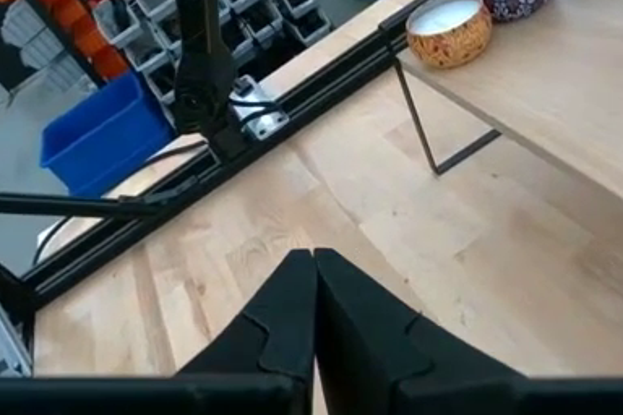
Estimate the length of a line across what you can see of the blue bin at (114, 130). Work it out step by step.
Real size ≈ 51.9 cm
Edge pixels: (56, 173), (156, 101)
Size in the image = √((156 - 56)² + (173 - 101)²) = 123 px
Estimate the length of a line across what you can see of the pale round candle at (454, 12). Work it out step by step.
Real size ≈ 5.3 cm
Edge pixels: (410, 30), (479, 3)
Size in the image = √((479 - 410)² + (30 - 3)²) = 74 px
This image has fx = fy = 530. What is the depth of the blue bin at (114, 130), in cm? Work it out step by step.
Depth = focal length × real size / size in the image = 530 × 51.9 / 123 = 223.6 cm
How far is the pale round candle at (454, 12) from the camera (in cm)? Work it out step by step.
Depth = focal length × real size / size in the image = 530 × 5.3 / 74 = 38.0 cm
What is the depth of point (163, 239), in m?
0.698
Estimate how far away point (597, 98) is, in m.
0.321
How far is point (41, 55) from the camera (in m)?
2.543
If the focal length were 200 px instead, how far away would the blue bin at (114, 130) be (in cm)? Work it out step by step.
Depth = focal length × real size / size in the image = 200 × 51.9 / 123 = 84.4 cm
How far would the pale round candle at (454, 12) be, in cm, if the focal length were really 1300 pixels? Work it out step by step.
Depth = focal length × real size / size in the image = 1300 × 5.3 / 74 = 93.1 cm
